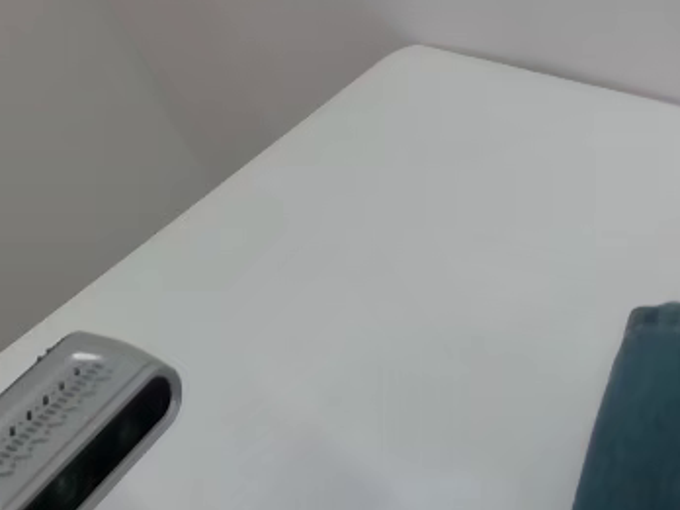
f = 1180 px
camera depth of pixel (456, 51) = 0.918 meters
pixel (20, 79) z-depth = 1.434 meters
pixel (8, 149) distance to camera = 1.465 meters
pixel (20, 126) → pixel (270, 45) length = 0.431 meters
